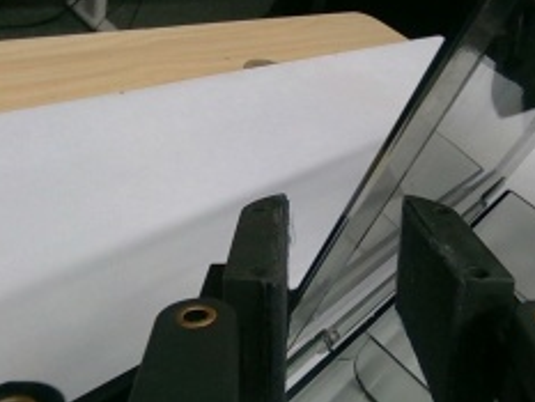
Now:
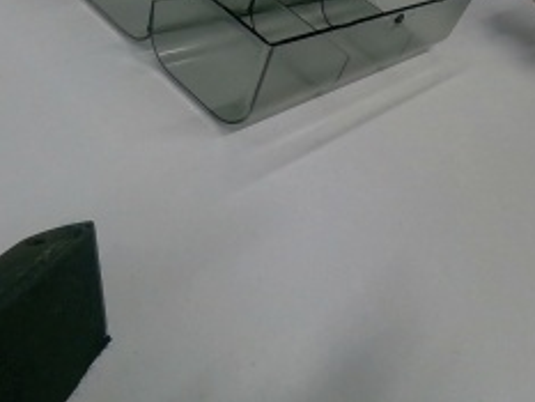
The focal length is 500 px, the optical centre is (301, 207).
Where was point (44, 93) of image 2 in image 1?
out of view
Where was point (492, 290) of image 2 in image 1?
out of view
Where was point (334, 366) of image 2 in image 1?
out of view
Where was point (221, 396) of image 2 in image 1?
out of view
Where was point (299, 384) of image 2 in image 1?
out of view
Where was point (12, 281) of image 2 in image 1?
on the gripper
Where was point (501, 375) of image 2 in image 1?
out of view
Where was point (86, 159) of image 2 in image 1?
out of view
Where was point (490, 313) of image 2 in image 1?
out of view
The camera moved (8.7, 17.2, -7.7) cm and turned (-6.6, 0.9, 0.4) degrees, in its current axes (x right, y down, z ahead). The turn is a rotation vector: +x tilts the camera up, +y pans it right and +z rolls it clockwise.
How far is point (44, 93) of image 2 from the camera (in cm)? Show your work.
Match in image 1: out of view, so can't triangulate
Depth ≈ 18.5 cm
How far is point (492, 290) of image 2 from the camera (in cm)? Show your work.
Match in image 1: out of view, so can't triangulate
Depth ≈ 20.0 cm
